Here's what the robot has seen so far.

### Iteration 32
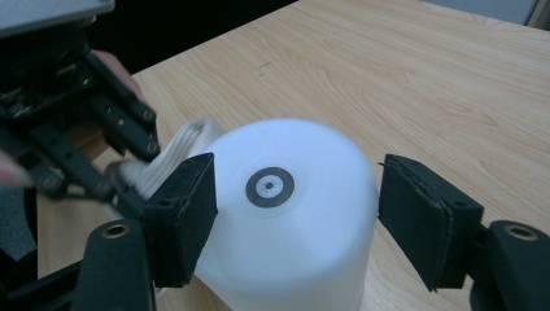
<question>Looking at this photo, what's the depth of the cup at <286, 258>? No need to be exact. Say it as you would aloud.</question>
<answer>Nine centimetres</answer>
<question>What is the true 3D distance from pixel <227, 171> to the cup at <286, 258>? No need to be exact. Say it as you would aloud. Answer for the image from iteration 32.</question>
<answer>Five centimetres</answer>
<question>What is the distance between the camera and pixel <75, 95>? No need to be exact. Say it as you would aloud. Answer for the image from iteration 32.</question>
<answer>Fifteen centimetres</answer>

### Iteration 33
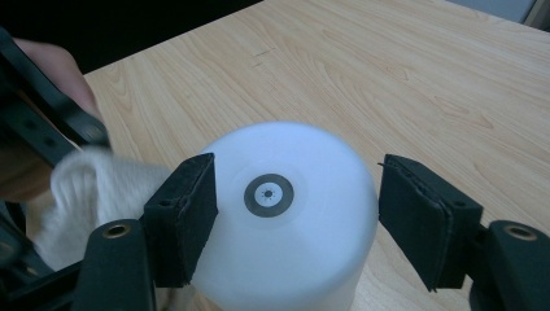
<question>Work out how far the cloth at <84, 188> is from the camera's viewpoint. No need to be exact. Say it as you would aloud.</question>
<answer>Eleven centimetres</answer>
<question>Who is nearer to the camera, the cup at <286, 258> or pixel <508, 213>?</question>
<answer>The cup at <286, 258></answer>
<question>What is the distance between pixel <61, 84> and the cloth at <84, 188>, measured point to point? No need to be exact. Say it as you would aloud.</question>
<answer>Five centimetres</answer>
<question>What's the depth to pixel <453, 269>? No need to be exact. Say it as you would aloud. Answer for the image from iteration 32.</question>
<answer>Seven centimetres</answer>
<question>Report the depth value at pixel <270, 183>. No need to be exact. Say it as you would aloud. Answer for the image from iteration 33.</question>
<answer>Eleven centimetres</answer>
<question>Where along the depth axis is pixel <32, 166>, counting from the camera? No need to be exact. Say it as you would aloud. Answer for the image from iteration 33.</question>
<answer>Thirteen centimetres</answer>
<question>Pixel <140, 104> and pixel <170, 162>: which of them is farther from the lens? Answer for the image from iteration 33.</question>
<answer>Pixel <140, 104></answer>
